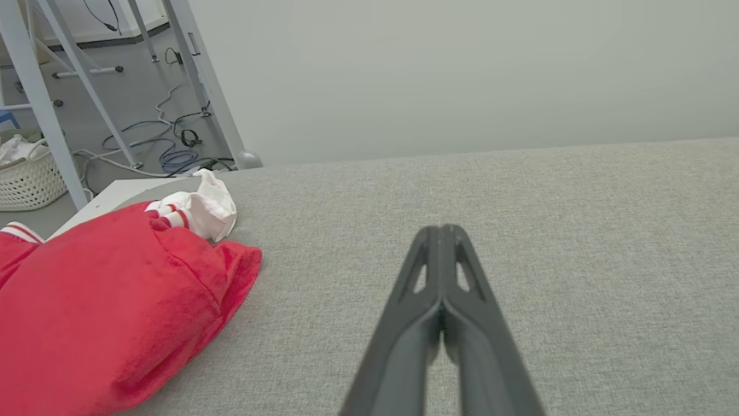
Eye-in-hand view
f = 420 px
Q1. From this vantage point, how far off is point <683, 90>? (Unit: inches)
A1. 21.9 inches.

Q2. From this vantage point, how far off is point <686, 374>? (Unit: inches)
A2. 8.1 inches.

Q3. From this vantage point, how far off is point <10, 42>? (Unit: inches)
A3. 35.6 inches.

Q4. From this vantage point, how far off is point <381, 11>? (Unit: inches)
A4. 23.2 inches.

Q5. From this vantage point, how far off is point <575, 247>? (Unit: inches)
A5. 11.6 inches.

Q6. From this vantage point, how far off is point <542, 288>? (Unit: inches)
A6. 10.7 inches.

